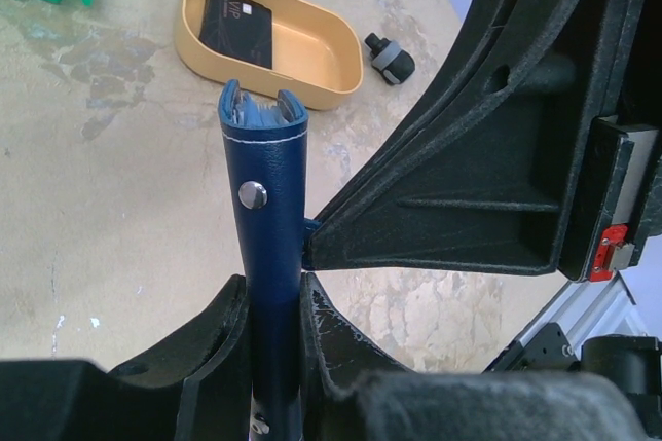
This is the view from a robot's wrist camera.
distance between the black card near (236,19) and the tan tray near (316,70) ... 10.3 cm
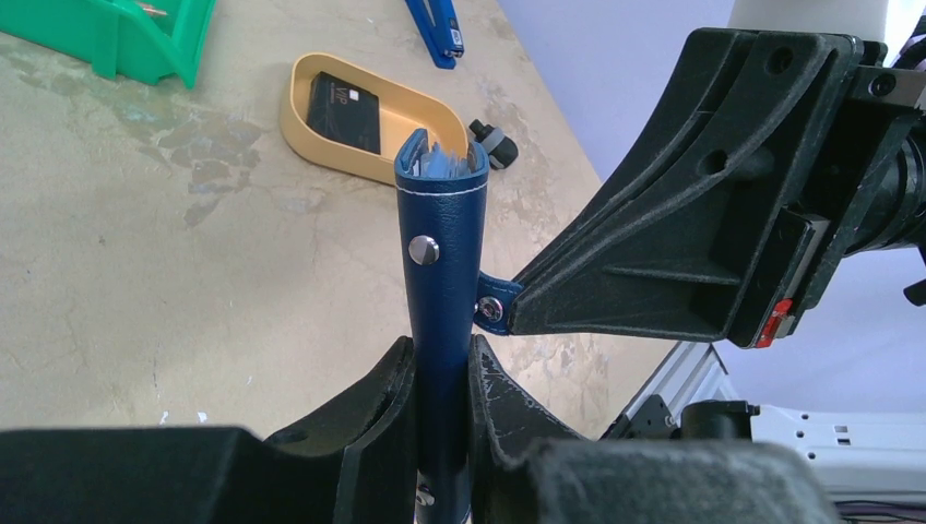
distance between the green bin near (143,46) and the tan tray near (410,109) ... 24.6 cm
